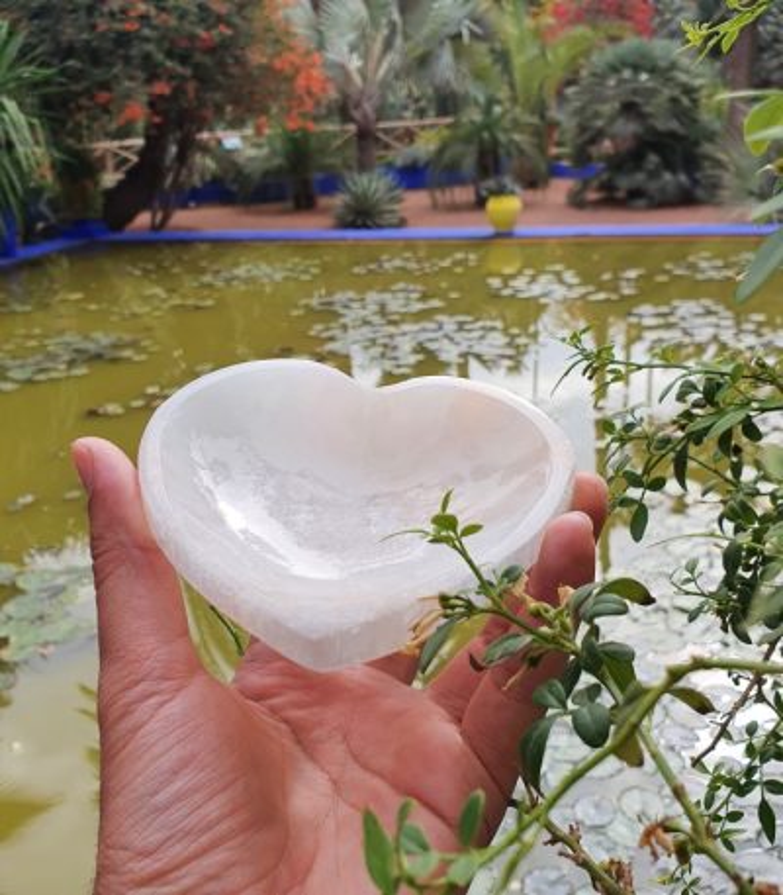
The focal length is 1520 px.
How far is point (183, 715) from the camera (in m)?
0.327
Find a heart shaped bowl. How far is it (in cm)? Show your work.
Location: (339, 498)
Opposite edges: (147, 510), (570, 482)
Span in pixels = sqrt((570 - 147)^2 + (510 - 482)^2) = 424 px
Real span ≈ 10.4 cm
Distance from the camera = focal length * real span / span in pixels = 1520 * 10.4 / 424 = 37.3 cm
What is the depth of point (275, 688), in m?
0.369
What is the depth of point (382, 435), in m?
0.394
